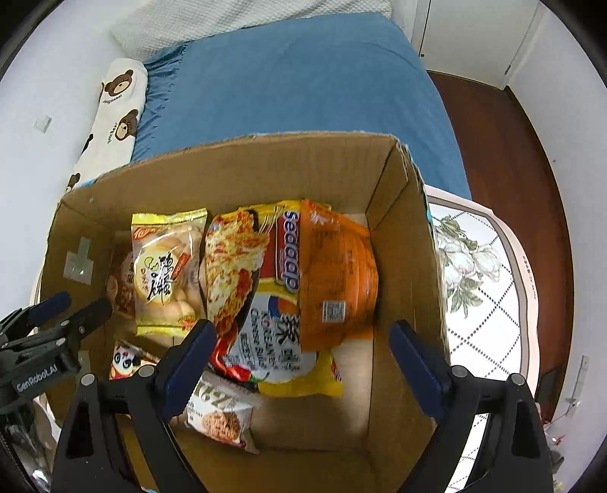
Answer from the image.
Tapping the small white pack at (x=218, y=419) on its left side as the camera sees it: will that move the small white pack at (x=218, y=419) away from the orange pack at (x=336, y=273)? No.
If a visual-servo error is the small white pack at (x=218, y=419)'s pixel position minus the orange pack at (x=336, y=273)'s, does the x part of that error point left or right? Left.
